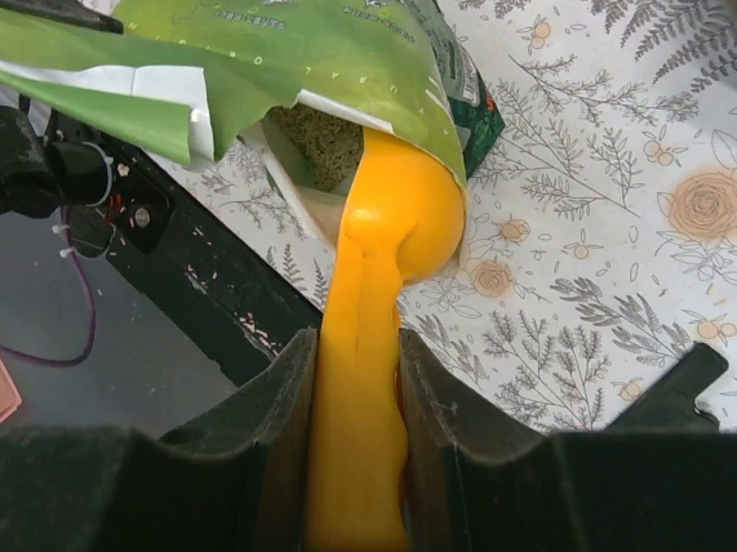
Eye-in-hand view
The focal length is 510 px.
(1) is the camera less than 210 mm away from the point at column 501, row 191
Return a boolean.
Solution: False
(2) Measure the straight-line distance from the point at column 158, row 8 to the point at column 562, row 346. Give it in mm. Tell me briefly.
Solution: About 314 mm, straight-line.
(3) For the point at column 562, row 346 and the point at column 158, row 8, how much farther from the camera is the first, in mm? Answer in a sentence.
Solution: The point at column 562, row 346 sits 152 mm further back.
